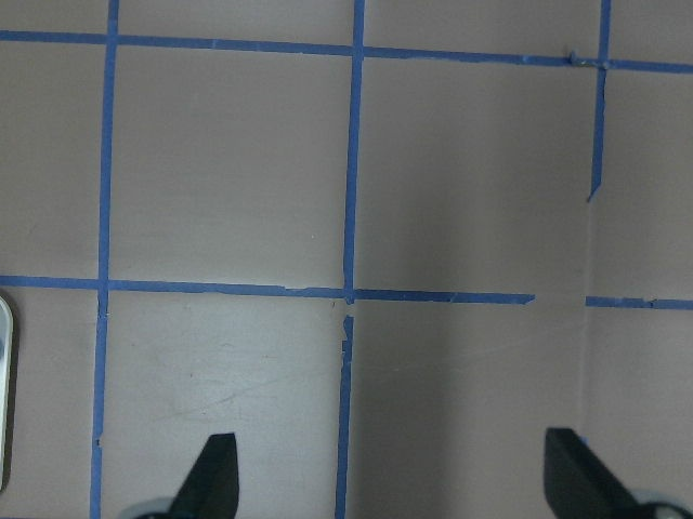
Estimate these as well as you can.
In this picture, how far from the camera is pixel (x=530, y=167)? Reply in plain English.

About 50.3 centimeters.

Give the depth of pixel (x=104, y=404) relative to the camera. Reply in plain English.

It's 49.4 centimeters away.

Tell me the distance from the viewpoint to pixel (x=275, y=129). Reply in plain English.

Estimated at 49.6 centimeters.

Is pixel (x=428, y=408) nearer than 30 centimeters to the camera or not? Write 1 for yes and 0 for no.

0

Find the depth of pixel (x=549, y=241). Reply in plain English.

50.4 centimeters.

How far off is pixel (x=550, y=60) from whoever took this picture? Reply in plain English.

Somewhere near 50.2 centimeters.

